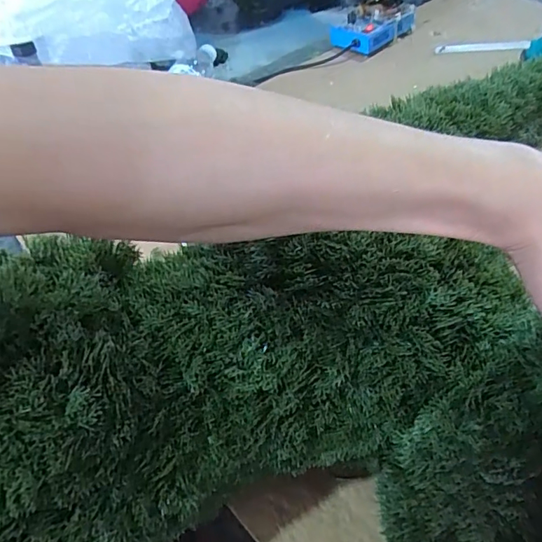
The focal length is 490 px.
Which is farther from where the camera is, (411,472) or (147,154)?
(411,472)

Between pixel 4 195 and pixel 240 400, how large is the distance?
163 millimetres

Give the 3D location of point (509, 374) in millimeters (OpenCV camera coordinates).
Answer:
(137, 59, 274)

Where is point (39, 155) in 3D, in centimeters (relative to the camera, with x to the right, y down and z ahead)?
(-8.7, -4.4, 19.0)

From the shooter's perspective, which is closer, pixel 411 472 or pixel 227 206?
pixel 227 206

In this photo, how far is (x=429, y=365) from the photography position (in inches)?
11.29

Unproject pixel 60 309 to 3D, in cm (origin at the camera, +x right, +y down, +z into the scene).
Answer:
(-10.8, 2.0, 26.3)

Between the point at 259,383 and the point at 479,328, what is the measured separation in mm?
137

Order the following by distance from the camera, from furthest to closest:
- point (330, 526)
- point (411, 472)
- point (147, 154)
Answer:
point (330, 526) → point (411, 472) → point (147, 154)

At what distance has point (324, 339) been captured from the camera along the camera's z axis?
0.939ft

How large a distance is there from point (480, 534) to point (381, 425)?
77 millimetres

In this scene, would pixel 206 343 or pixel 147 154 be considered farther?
pixel 206 343

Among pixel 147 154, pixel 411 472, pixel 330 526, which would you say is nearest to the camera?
pixel 147 154

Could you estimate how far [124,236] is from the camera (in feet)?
0.733

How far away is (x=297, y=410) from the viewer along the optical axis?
11.54 inches

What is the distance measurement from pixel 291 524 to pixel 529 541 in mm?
203

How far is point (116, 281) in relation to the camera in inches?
11.53

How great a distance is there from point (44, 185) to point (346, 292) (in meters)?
0.163

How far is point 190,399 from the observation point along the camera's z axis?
28.2cm

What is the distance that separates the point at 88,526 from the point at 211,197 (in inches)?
7.42

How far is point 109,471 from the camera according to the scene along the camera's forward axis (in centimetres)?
26.0

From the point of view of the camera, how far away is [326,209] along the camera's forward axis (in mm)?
208

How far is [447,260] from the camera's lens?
0.964ft
